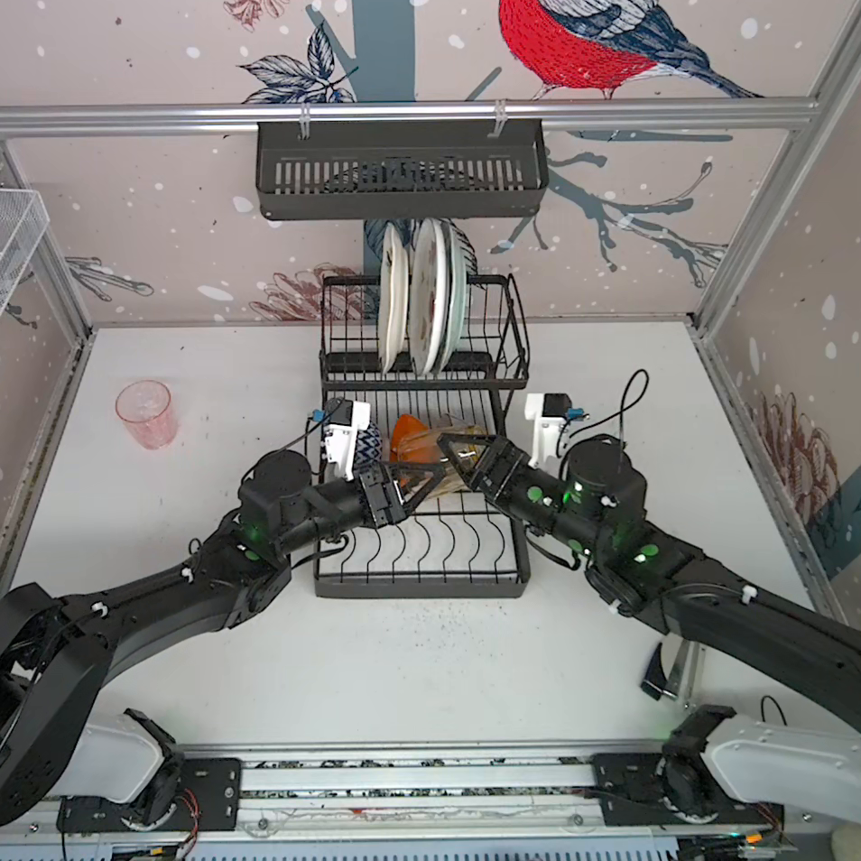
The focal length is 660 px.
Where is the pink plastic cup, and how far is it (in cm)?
(150, 407), 103.1 cm
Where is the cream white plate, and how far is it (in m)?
(393, 269), 0.762 m
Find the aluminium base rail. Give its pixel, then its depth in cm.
(485, 810), 73.8 cm
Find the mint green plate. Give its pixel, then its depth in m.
(445, 258), 0.767 m
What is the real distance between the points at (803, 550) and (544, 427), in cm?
57.0
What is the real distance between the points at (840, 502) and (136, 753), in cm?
95.7
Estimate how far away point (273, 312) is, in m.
1.261
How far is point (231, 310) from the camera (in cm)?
125.8
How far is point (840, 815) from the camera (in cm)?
51.7
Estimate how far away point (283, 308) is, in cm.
125.8
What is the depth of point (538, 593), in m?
0.906
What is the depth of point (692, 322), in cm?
126.0
